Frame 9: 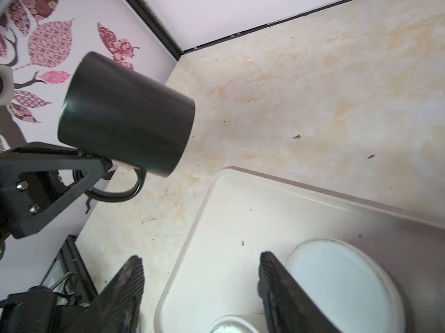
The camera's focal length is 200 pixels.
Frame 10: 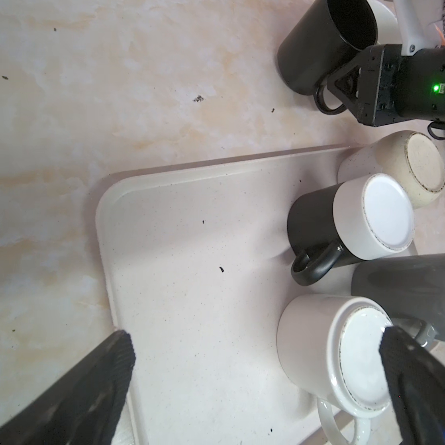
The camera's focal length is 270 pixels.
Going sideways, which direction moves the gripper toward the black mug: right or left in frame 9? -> left
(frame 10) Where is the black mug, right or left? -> right
